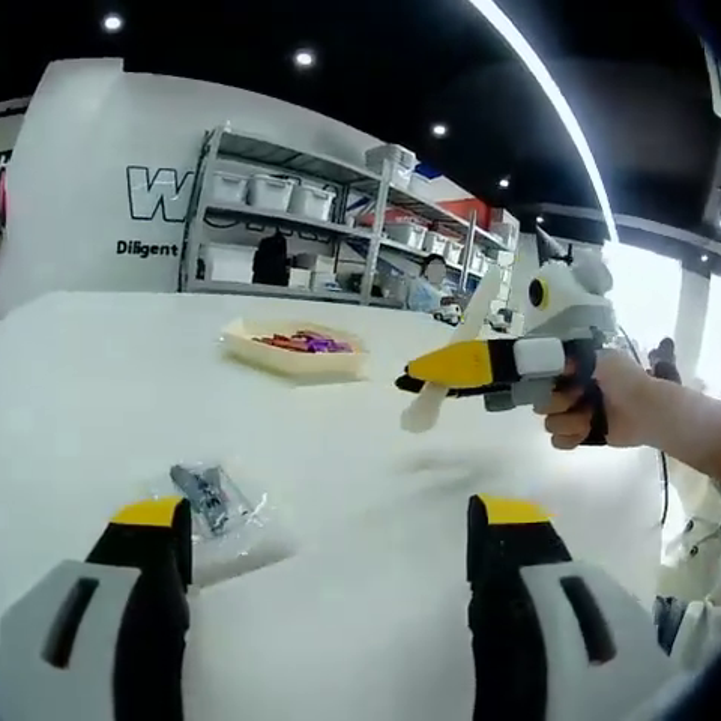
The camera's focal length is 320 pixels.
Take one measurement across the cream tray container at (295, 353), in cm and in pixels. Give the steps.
Physical size ≈ 18.0 cm
Edge pixels: (222, 345), (366, 355)
Apparent size = √((366 - 222)² + (355 - 345)²) = 144 px
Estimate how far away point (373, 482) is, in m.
0.198
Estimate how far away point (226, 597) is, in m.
0.100
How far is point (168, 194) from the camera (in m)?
2.079
